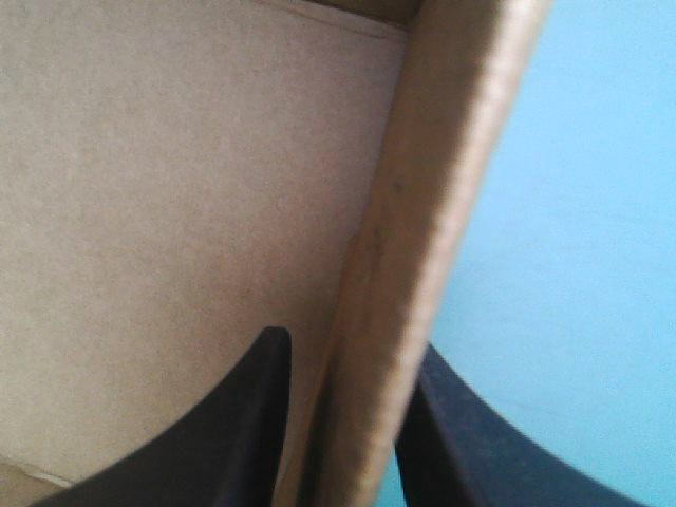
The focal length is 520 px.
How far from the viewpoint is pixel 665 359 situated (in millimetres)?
206

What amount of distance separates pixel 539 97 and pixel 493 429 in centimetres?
14.8

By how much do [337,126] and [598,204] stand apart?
110 mm

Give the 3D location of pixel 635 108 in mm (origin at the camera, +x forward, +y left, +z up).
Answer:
(194, -110, 44)

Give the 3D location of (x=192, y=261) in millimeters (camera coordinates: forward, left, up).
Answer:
(156, 43, -10)

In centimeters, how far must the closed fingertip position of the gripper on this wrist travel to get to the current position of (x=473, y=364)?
10.0

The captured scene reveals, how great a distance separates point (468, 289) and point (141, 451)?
15.2 centimetres

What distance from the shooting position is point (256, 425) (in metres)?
0.080

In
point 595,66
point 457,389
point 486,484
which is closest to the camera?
point 486,484

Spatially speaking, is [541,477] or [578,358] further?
[578,358]

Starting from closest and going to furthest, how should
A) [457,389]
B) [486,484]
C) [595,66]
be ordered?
1. [486,484]
2. [457,389]
3. [595,66]

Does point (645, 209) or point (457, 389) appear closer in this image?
point (457, 389)

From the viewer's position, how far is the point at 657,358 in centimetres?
20.2

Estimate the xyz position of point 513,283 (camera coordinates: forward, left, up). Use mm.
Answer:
(203, -69, -21)

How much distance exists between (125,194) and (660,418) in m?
0.215

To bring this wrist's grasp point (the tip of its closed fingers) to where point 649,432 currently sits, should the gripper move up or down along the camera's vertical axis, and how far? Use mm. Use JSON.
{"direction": "down", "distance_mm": 47}

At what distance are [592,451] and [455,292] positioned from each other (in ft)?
0.276

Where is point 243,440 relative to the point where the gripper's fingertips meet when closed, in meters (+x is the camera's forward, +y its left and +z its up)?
(-0.048, 0.015, 0.002)

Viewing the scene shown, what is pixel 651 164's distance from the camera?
19.6 cm

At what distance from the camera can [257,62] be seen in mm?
149

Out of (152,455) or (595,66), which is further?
(595,66)

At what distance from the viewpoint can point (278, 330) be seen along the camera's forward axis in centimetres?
11.6

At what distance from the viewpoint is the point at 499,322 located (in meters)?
0.204

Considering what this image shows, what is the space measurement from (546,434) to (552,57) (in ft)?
0.469

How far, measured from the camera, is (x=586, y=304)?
0.204 meters

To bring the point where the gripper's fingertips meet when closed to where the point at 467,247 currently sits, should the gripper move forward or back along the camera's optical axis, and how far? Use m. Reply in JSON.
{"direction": "forward", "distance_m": 0.077}

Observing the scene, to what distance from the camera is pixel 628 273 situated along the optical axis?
0.653 feet
